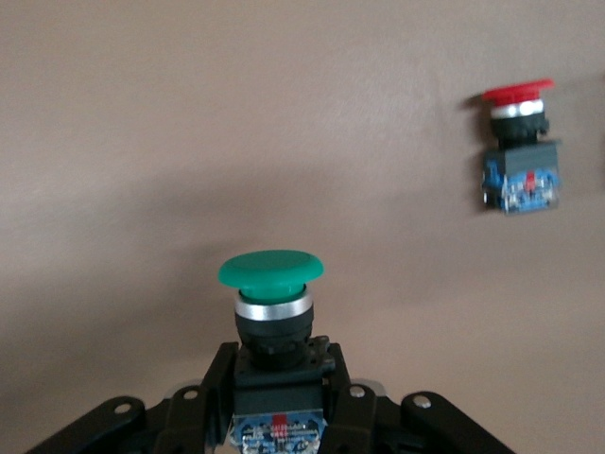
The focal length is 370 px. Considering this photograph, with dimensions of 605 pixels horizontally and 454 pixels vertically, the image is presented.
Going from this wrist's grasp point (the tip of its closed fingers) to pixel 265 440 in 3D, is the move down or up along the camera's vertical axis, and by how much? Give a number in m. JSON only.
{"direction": "down", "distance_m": 0.019}

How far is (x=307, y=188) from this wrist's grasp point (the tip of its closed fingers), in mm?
122

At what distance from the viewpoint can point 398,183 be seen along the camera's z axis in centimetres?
24.8

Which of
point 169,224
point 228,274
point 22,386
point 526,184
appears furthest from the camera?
point 22,386

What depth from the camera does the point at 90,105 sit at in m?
0.235

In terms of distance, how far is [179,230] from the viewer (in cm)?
25.3

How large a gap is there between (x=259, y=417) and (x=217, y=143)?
0.171 meters

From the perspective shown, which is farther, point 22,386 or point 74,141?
point 22,386

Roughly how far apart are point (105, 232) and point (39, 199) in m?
0.048

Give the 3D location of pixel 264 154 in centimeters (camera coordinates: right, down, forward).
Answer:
(-2.7, -4.9, 24.3)

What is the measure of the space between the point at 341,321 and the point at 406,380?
71mm

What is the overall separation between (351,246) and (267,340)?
137mm

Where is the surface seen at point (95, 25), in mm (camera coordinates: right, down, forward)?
(-130, -127, 225)

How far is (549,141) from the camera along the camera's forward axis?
22.3cm

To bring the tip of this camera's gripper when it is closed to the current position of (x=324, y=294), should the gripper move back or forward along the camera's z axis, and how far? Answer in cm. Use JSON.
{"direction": "forward", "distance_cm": 10.0}

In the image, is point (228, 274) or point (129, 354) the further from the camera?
point (129, 354)

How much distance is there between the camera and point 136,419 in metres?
0.106

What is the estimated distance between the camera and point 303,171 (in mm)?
246

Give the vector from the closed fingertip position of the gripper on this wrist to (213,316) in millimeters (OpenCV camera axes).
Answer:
(-56, 4, 102)

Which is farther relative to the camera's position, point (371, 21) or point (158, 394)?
point (158, 394)

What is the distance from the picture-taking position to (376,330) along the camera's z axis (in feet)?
0.887

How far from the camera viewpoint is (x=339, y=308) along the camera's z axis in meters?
0.266

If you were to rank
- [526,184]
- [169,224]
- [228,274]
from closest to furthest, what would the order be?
[228,274] → [526,184] → [169,224]

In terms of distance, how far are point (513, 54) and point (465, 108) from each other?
0.145 feet

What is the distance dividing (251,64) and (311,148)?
65 millimetres

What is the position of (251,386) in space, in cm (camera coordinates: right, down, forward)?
(-1.9, 5.8, 13.3)

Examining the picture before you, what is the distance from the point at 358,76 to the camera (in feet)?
0.767
